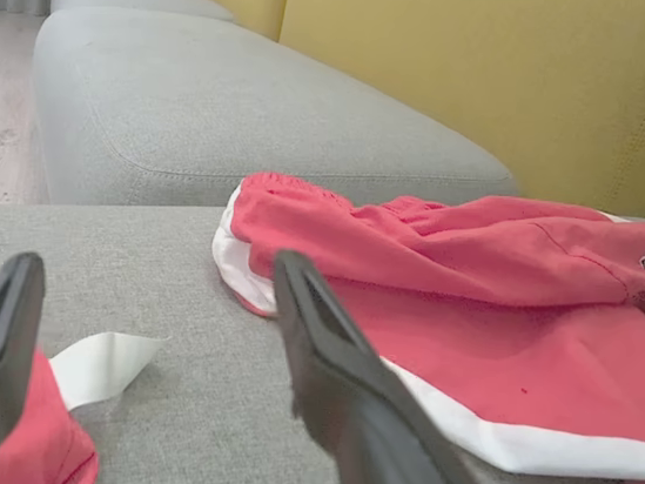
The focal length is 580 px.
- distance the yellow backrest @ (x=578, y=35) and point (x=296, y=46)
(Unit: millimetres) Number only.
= 848
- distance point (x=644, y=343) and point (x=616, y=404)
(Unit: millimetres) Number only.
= 70
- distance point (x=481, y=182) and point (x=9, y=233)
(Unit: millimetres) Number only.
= 610
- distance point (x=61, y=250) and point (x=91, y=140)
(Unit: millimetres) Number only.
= 387
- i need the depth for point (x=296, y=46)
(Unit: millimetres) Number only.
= 1534
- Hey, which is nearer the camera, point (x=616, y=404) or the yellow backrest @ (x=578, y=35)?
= point (x=616, y=404)
